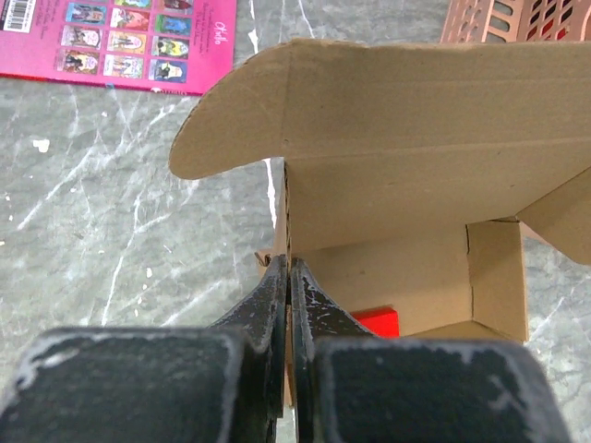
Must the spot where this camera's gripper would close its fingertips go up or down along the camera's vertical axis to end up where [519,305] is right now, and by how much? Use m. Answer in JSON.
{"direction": "down", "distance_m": 0.042}

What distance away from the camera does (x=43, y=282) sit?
0.26 metres

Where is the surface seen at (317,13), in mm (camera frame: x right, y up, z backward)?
(23, 212, -361)

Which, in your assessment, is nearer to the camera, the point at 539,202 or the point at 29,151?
the point at 539,202

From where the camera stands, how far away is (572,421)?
29.7cm

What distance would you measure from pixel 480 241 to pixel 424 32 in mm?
234

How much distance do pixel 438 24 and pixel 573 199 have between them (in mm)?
271

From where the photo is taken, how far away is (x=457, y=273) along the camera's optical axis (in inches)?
11.78

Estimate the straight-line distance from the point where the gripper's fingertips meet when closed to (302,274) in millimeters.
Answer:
25

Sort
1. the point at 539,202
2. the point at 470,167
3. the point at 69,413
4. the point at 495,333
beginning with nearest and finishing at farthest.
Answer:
the point at 69,413, the point at 470,167, the point at 539,202, the point at 495,333

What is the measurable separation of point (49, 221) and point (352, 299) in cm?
23.8

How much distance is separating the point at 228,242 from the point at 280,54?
20.6 centimetres

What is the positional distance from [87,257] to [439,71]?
26.5 centimetres

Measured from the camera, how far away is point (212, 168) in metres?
0.12

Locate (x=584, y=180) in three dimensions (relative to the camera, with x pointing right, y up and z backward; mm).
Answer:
(157, 24, -193)

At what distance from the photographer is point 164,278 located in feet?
0.90

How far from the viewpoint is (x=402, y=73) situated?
113 millimetres

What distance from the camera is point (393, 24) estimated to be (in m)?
0.37

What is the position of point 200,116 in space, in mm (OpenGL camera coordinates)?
(-27, 31, -104)

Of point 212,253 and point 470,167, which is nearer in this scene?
point 470,167

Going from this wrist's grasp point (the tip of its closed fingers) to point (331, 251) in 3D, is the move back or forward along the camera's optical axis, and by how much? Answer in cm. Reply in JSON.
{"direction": "forward", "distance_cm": 12.0}

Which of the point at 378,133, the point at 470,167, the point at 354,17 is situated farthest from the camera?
the point at 354,17

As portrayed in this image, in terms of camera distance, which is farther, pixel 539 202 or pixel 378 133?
pixel 539 202

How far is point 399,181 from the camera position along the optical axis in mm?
169

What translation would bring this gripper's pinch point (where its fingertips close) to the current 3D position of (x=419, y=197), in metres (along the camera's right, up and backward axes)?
(0.064, 0.032, -0.039)

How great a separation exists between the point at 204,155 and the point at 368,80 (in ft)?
0.19

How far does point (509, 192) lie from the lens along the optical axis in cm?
20.3
